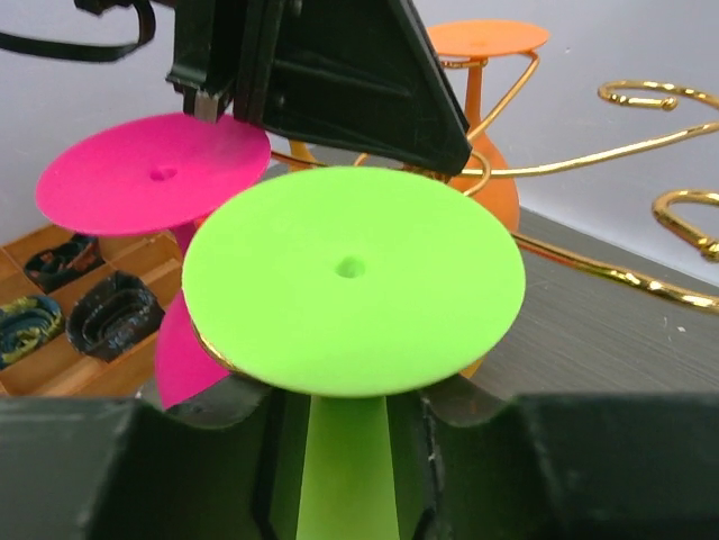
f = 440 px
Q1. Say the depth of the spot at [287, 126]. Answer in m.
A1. 0.157 m from the camera.

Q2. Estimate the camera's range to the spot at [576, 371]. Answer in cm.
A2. About 47.7 cm from the camera.

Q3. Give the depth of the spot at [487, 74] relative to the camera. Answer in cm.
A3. Maybe 67.4 cm.

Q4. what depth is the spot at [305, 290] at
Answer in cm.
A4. It's about 10.0 cm away.

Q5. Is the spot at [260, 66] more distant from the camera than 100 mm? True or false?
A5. true

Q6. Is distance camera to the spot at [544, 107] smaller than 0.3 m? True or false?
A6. false

